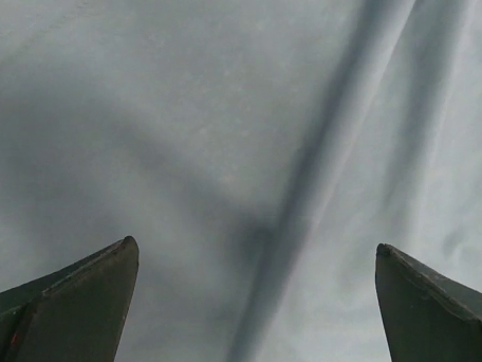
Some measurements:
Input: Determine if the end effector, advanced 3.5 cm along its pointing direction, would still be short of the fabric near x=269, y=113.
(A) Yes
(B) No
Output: A
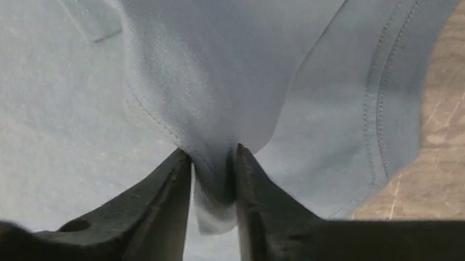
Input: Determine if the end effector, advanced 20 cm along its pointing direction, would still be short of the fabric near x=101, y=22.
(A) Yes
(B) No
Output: B
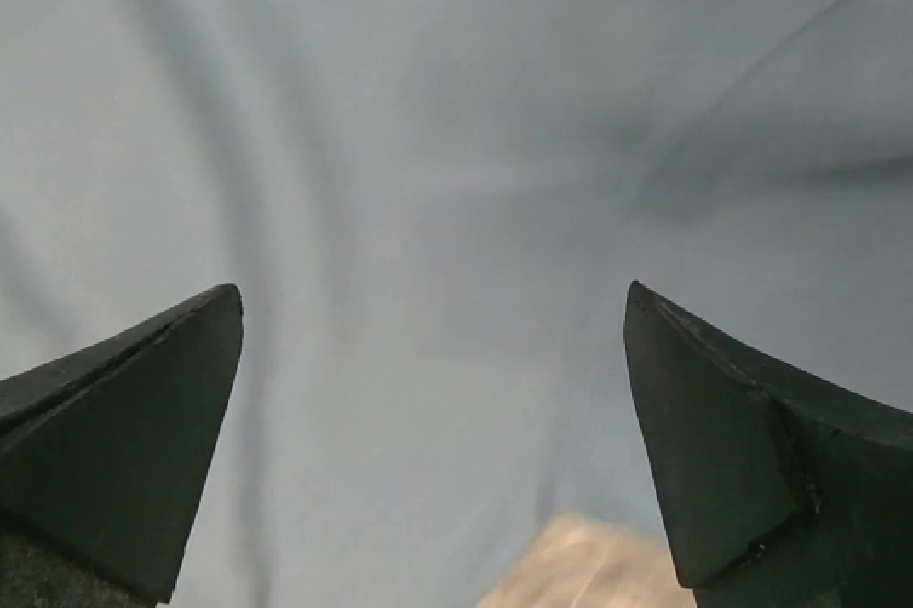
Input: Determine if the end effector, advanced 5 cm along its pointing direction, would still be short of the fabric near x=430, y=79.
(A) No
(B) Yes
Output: B
